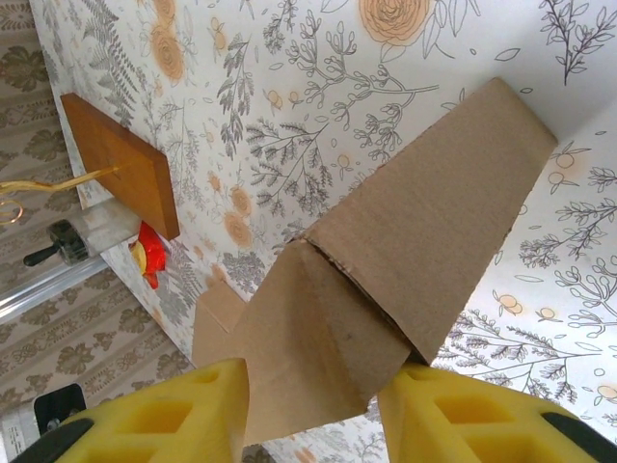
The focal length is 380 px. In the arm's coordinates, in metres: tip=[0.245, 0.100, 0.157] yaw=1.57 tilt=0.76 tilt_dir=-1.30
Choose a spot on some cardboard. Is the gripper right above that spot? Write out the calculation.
Cardboard: at (371, 289)
Spot straight below the gripper: (316, 374)
Offset right in the image ≈ 0.006 m
Offset up in the image ≈ 0.025 m
Image right, in the arm's axes = (cos(yaw), sin(yaw)) = (cos(1.57), sin(1.57)) = (0.001, 1.000)
Image up, in the arm's axes = (-sin(yaw), cos(yaw)) = (-1.000, 0.001)
Move = offset right × image right + offset up × image up = 0.006 × (0.001, 1.000) + 0.025 × (-1.000, 0.001) = (-0.025, 0.006) m
Goal = tip + move = (0.245, 0.100) + (-0.025, 0.006) = (0.220, 0.106) m
Distance to move = √((-0.025)² + 0.006²) = 0.026 m
Lined up (within 0.02 m)? 0.026 ≥ 0.02, so no
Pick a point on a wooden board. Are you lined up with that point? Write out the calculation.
Wooden board: at (142, 182)
Spot straight below the gripper: (316, 374)
Offset right in the image ≈ -0.380 m
Offset up in the image ≈ -0.126 m, ignoring height (the point only appears above the landing spot because of the viewpoint)
Image right, in the arm's axes = (cos(yaw), sin(yaw)) = (cos(1.57), sin(1.57)) = (0.001, 1.000)
Image up, in the arm's axes = (-sin(yaw), cos(yaw)) = (-1.000, 0.001)
Move = offset right × image right + offset up × image up = -0.380 × (0.001, 1.000) + (-0.126) × (-1.000, 0.001) = (0.126, -0.380) m
Goal = tip + move = (0.245, 0.100) + (0.126, -0.380) = (0.371, -0.280) m
Distance to move = √(0.126² + (-0.380)²) = 0.400 m
Lined up (within 0.02 m)? 0.400 ≥ 0.02, so no
